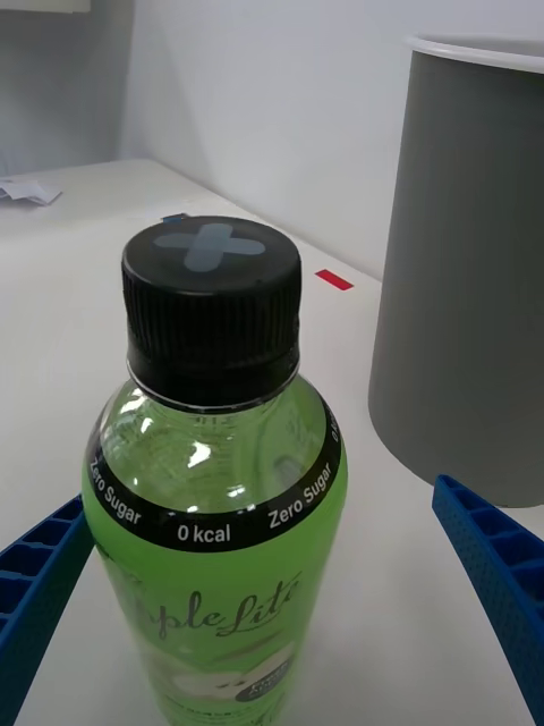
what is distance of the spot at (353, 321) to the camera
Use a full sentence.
The camera sees the spot at (353, 321) at a depth of 432 mm.
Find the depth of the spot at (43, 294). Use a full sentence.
Seen from the camera, the spot at (43, 294) lies at a depth of 436 mm.
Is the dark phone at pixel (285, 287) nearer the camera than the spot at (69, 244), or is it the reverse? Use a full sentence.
No dark phone in view, so I can't say.
